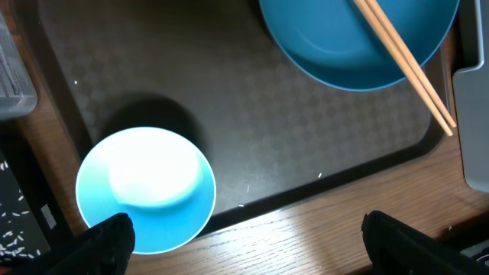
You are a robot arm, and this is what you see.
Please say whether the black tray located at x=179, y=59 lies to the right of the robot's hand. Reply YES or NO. NO
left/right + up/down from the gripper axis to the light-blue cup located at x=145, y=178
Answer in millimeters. left 105 mm, down 80 mm
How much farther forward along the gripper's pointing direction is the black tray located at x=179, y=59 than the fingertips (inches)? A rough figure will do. around 7 in
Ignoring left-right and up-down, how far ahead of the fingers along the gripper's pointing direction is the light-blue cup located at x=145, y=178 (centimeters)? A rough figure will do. around 14 cm
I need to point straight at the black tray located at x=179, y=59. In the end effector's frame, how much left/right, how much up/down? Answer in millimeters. left 67 mm, up 33 mm
